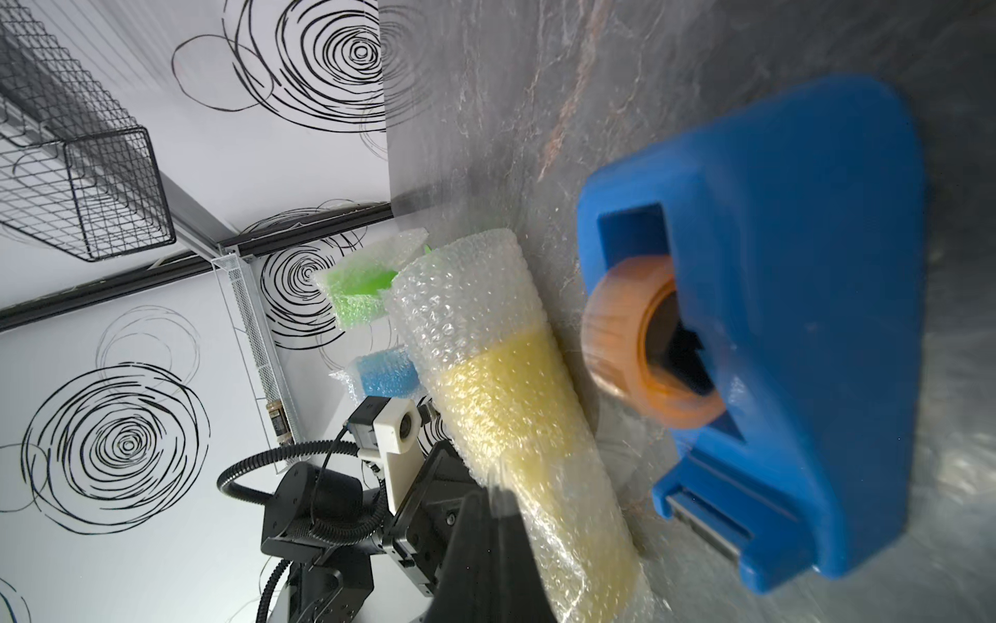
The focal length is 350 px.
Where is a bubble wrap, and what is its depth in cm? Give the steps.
Position in the image: (461, 301)
Endpoints: (466, 463), (584, 417)
Size in pixels = sqrt((584 - 466)^2 + (463 - 417)^2) = 127 px
Actual size ≈ 8.7 cm
Depth = focal length * actual size / size in pixels = 350 * 8.7 / 127 = 24.0 cm
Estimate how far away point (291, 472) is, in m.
0.316
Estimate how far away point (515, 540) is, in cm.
7.4
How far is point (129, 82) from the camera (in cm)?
44.5
